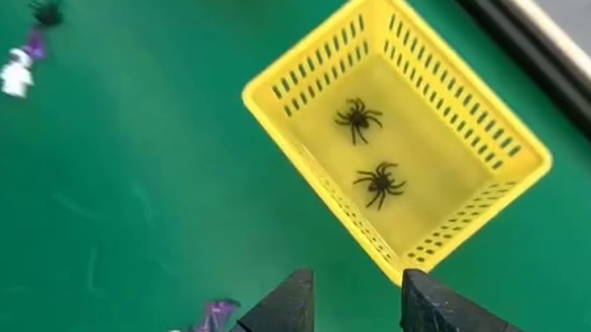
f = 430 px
The estimated depth of the small black spider seen at (x=384, y=184) from the camera is 30 centimetres.
To bring the tool in line with the small black spider seen at (x=384, y=184), nudge it right.
